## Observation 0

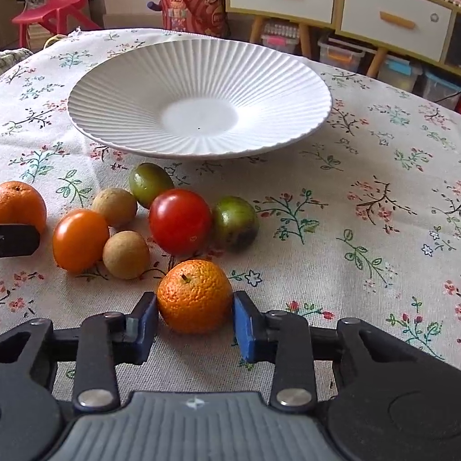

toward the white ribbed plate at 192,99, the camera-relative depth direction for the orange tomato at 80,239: farther
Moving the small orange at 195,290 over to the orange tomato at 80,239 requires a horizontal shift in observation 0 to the left.
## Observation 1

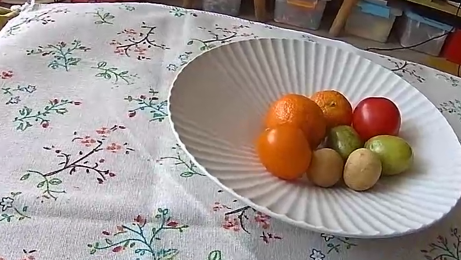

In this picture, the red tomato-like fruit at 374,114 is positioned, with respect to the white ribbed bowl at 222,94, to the right.
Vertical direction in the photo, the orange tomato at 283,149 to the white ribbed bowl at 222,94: up.
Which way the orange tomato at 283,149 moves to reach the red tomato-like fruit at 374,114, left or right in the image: right.
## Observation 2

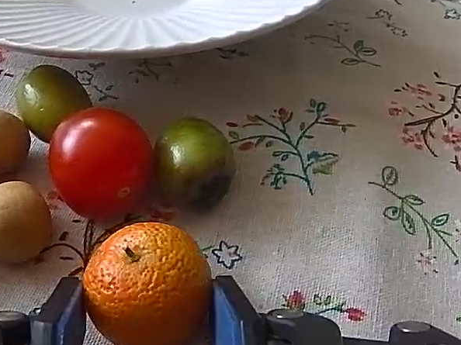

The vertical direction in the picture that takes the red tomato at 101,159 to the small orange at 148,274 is down.
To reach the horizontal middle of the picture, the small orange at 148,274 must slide right.
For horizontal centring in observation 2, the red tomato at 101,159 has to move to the right.
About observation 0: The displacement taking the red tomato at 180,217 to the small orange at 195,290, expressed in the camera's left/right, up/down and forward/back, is 0.8 centimetres right, 3.2 centimetres down and 3.0 centimetres back.
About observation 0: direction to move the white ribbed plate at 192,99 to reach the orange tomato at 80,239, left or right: left
